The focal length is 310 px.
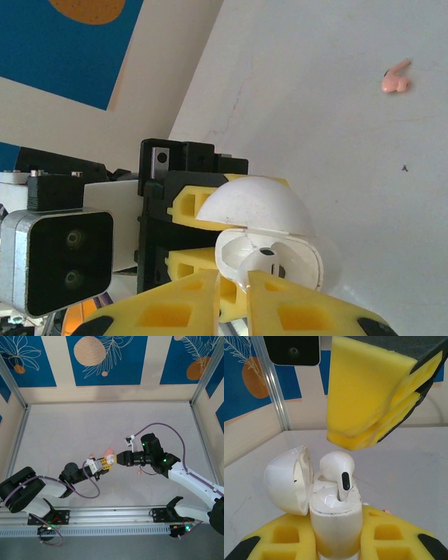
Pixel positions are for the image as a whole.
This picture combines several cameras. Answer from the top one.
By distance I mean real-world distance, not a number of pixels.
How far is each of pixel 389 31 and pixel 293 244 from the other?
286 mm

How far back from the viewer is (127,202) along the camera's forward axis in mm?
178

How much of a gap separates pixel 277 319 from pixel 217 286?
0.024m

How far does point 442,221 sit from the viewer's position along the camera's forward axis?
0.728 feet

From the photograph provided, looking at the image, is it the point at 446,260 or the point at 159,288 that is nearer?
the point at 159,288

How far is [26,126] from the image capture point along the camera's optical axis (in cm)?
60.4

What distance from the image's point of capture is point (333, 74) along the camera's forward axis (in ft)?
1.113

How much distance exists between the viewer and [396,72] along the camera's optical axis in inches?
10.88

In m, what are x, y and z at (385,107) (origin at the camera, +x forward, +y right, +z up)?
(0.280, 0.150, 0.056)

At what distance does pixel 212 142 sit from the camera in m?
0.518

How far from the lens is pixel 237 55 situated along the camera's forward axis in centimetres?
51.8

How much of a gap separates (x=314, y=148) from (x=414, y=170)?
110mm

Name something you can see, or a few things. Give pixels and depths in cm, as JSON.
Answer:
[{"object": "loose earbud", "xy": [396, 78], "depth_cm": 26.7}]

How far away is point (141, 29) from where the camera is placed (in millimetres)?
627

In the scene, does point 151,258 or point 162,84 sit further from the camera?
point 162,84

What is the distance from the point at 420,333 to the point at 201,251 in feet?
0.608

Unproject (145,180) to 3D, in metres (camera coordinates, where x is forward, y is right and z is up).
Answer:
(0.179, -0.045, -0.007)

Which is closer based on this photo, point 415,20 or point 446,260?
point 446,260
